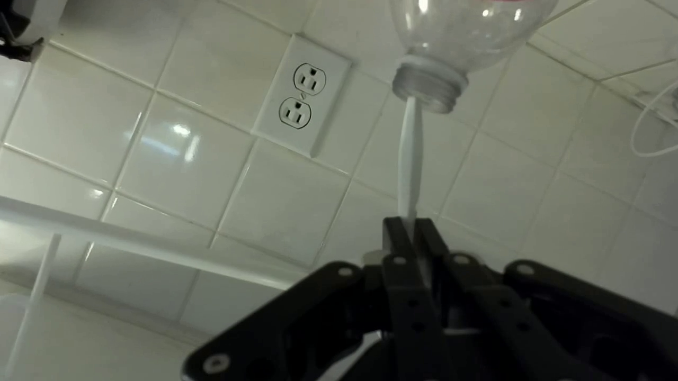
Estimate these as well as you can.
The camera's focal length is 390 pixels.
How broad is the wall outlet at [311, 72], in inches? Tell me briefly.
To grasp the wall outlet at [311, 72], the gripper must open about 2.6 inches.
